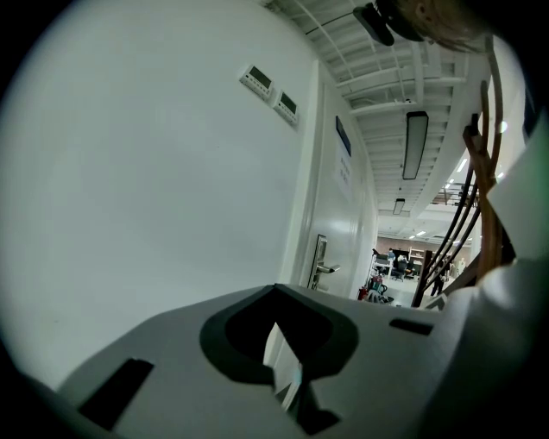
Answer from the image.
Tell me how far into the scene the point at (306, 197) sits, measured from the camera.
I'd estimate 35.4cm.

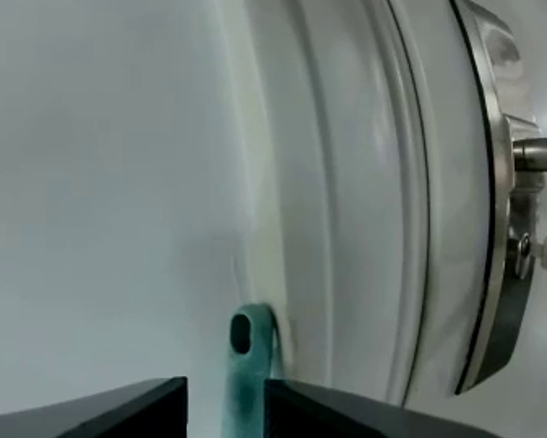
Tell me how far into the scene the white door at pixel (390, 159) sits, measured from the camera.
I'd estimate 12.4cm.

